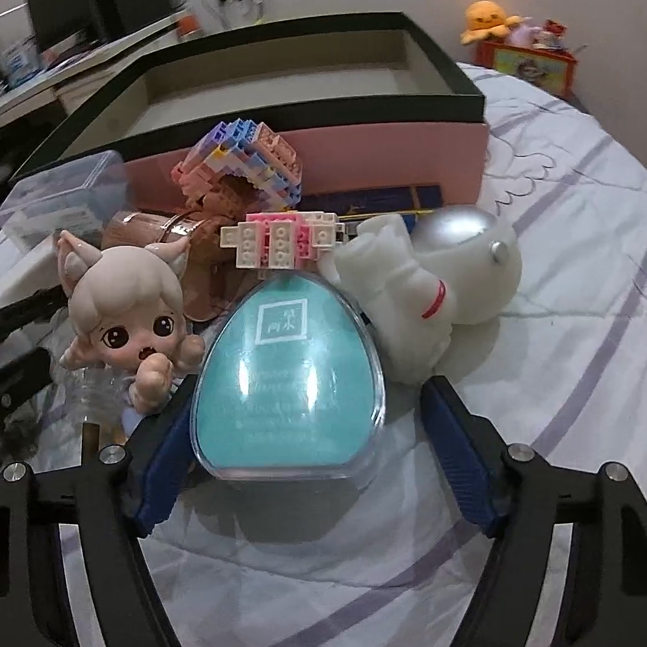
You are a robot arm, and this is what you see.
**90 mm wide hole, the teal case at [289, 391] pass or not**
Yes.

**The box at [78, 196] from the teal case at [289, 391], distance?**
Roughly 135 mm.

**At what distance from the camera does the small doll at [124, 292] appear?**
About 97 mm.

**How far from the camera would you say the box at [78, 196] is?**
142 mm or so.

